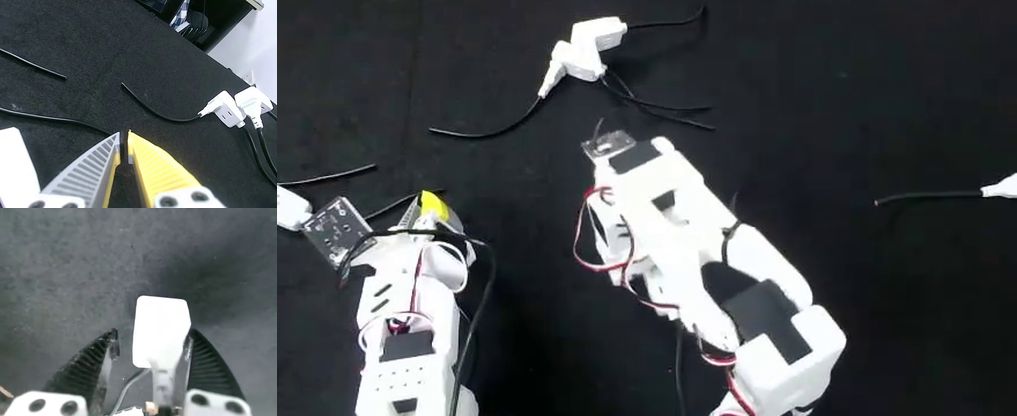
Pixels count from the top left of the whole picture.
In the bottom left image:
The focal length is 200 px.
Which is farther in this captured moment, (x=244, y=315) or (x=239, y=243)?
(x=244, y=315)

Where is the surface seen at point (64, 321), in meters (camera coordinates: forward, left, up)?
(0.134, 0.049, -0.008)

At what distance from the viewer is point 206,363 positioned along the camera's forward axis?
3.81 inches

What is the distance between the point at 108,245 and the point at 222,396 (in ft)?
0.275

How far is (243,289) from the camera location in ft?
0.368

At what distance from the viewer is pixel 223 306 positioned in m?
0.121

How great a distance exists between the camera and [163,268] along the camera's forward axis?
0.105m

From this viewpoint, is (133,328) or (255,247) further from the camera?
(133,328)

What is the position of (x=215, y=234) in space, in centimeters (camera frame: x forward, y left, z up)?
(9.3, -3.8, 3.5)

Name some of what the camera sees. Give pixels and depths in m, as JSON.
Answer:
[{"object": "small white plug block", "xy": [160, 329], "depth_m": 0.106}]

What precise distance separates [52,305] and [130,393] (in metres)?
0.121

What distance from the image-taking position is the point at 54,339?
0.477 feet

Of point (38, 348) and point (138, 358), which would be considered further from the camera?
point (38, 348)

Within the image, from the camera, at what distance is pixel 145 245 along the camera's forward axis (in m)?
0.097

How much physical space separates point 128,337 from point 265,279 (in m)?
0.091

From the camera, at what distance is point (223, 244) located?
0.315 ft

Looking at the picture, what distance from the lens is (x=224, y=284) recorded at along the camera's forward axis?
11.0cm

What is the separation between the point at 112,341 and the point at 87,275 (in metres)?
0.040
